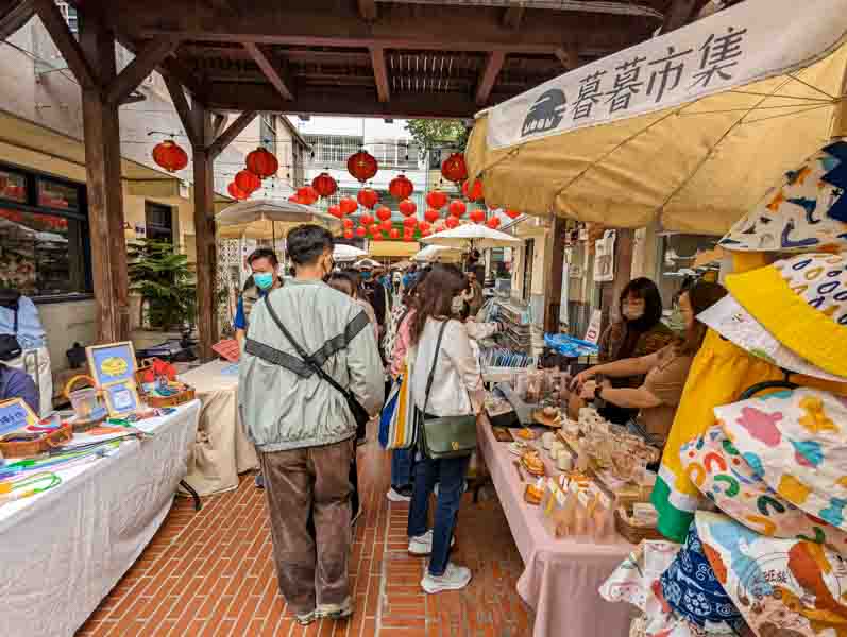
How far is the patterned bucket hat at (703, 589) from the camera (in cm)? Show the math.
Edges: (686, 537), (737, 636)
Real size ≈ 29.1 cm
Apparent size = √((737 − 686)² + (636 − 537)²) = 111 px
Focal length ≈ 420 px
Depth = focal length × real size / apparent size = 420 × 29.1 / 111 = 110.1 cm
